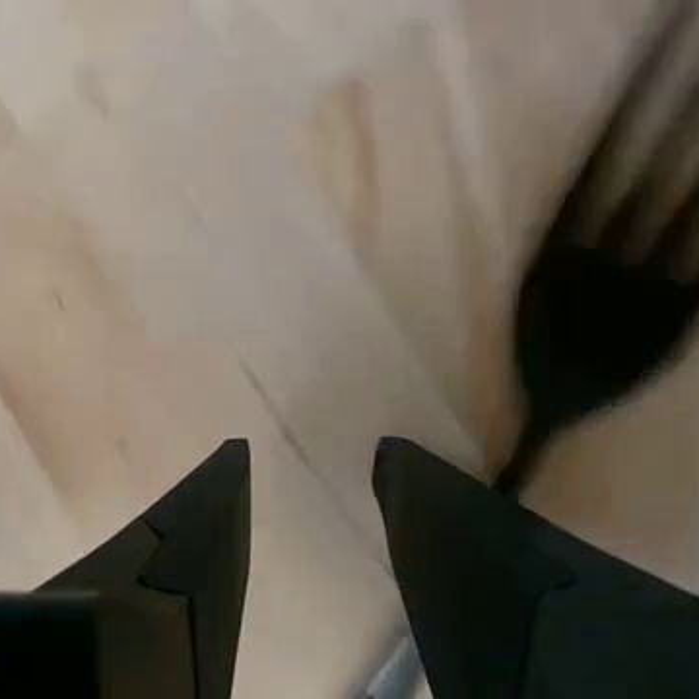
fingertips to the dark fork (mm): 51
